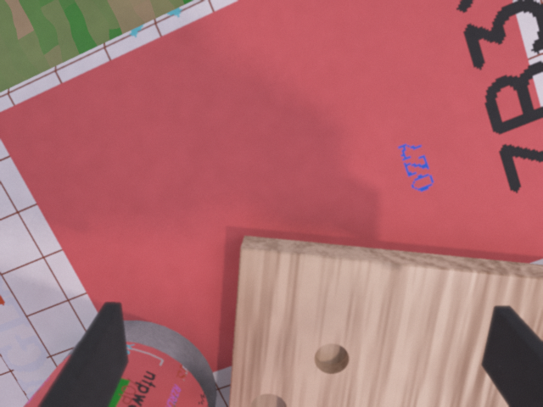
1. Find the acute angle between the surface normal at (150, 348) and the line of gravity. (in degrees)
89 deg
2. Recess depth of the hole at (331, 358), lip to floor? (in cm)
0.6 centimetres
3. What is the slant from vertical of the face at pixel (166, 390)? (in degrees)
0 deg
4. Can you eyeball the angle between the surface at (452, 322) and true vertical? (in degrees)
90 deg
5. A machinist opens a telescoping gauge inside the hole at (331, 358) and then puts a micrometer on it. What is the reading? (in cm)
1.3 centimetres
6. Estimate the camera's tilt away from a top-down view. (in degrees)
15 deg
